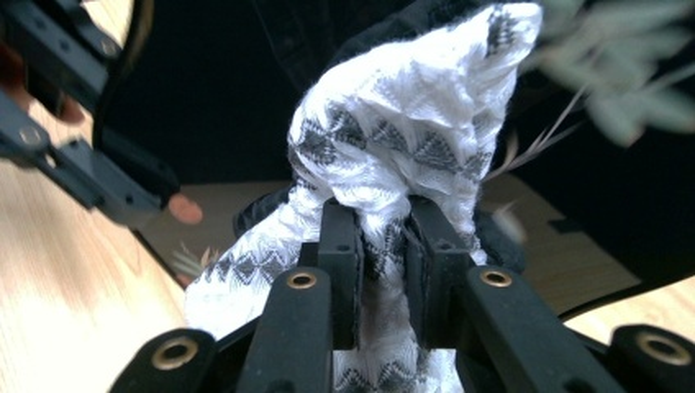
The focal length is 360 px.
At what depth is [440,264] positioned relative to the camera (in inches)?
2.83

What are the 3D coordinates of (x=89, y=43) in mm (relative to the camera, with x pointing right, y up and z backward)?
(-107, 64, -147)

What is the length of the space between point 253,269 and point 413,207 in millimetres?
47

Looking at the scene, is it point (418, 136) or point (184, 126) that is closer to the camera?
point (418, 136)

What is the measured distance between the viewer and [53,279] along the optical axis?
231 millimetres

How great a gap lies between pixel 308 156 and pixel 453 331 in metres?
0.050

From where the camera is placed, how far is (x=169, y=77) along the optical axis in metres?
0.108

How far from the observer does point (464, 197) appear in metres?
0.091

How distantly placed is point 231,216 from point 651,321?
32.3cm

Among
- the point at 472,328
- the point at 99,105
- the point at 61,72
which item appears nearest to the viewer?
the point at 472,328

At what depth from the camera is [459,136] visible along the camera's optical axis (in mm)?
78

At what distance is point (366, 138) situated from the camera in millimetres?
82

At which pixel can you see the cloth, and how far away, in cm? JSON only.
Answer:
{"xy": [386, 164], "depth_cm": 8.7}

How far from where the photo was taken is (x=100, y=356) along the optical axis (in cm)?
21.2

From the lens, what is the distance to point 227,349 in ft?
0.201

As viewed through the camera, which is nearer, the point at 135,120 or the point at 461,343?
the point at 461,343

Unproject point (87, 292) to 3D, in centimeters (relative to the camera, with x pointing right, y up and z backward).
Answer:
(-16.8, -6.2, -23.0)

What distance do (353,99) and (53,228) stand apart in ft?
0.897
